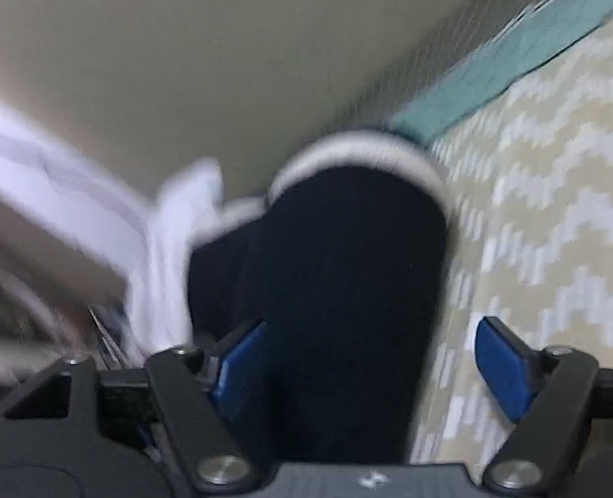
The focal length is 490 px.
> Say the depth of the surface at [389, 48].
I'd estimate 446 millimeters.
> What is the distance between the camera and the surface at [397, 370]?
201 millimeters or so.
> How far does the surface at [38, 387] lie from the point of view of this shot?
Roughly 88 millimeters from the viewpoint.
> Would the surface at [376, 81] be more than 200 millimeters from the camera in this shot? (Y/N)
Y
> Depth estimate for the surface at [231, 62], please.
I'd say 508 millimeters.
